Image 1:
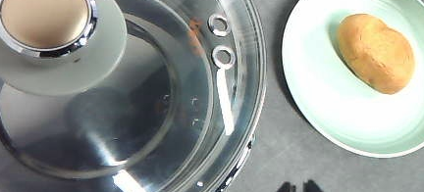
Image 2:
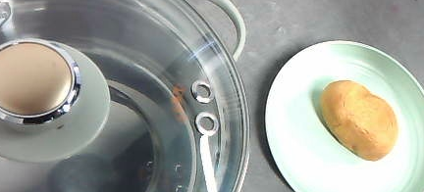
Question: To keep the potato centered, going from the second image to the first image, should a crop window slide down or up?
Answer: Up

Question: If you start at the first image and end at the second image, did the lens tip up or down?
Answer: Up

